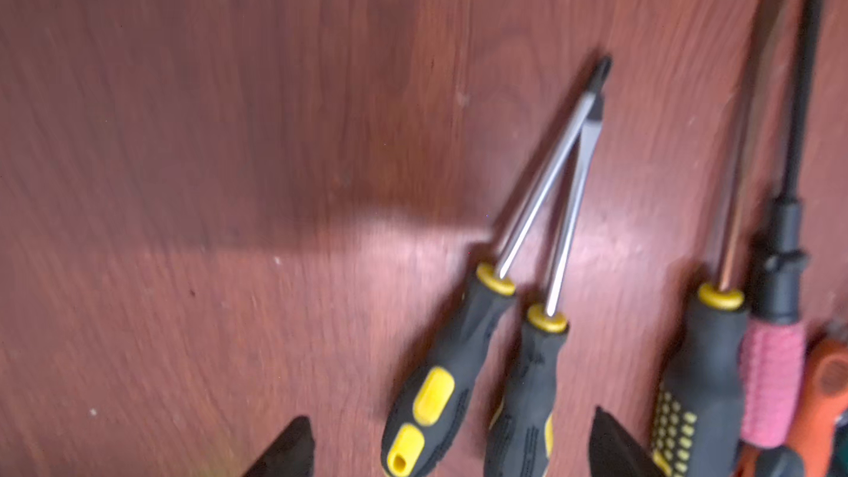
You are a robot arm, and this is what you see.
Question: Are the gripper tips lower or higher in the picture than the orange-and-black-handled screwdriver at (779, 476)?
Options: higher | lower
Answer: higher

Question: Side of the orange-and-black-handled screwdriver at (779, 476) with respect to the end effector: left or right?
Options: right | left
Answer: right

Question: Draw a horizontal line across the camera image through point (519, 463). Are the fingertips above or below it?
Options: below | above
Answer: above

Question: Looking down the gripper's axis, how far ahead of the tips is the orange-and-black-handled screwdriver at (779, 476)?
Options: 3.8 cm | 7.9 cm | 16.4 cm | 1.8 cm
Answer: 3.8 cm

